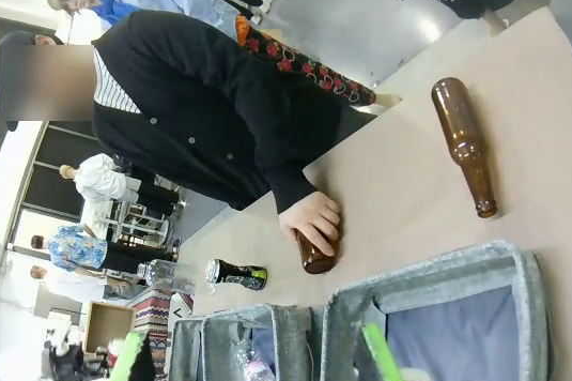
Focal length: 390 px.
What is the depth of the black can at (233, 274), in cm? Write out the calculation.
Actual size: about 13.3 cm
Endpoints: (208, 270), (266, 279)
Size in pixels = sqrt((266 - 208)^2 + (279 - 270)^2) = 59 px
Depth = focal length * actual size / size in pixels = 390 * 13.3 / 59 = 87.9 cm
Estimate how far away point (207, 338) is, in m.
0.815
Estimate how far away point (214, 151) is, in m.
0.907
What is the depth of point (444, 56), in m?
1.415
